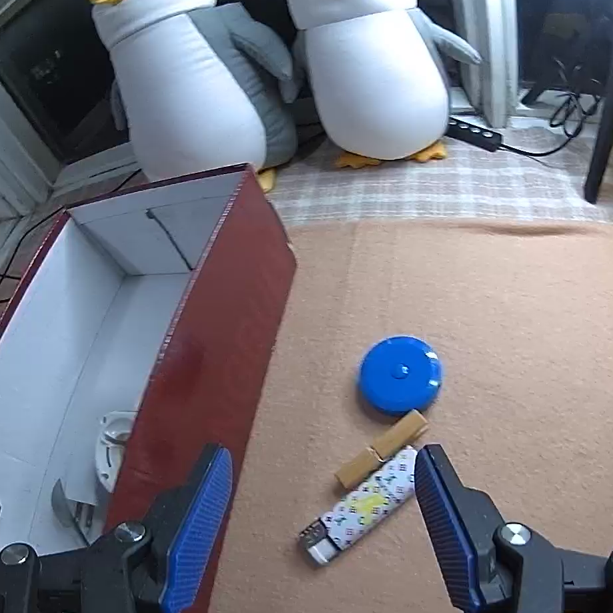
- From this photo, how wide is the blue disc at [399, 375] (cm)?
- 5 cm
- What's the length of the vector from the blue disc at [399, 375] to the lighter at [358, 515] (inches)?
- 3 in
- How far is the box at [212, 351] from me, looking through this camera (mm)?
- 214 mm
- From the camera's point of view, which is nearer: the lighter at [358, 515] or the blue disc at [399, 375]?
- the lighter
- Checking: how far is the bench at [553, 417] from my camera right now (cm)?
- 22 cm
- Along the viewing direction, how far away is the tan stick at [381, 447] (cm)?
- 23 cm
